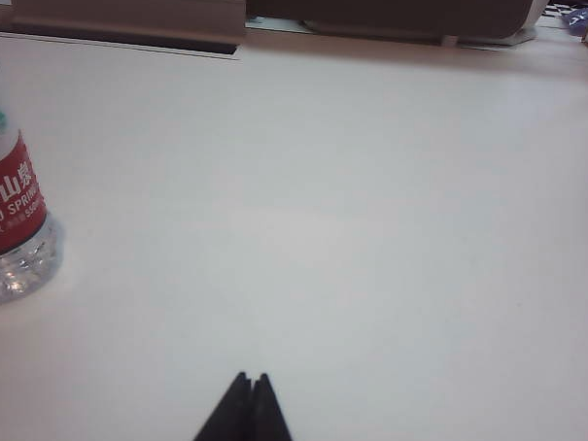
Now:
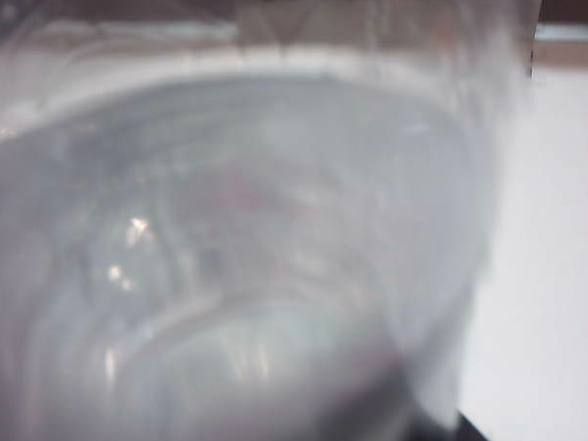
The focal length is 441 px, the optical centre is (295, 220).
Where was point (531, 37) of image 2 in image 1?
[241, 24]
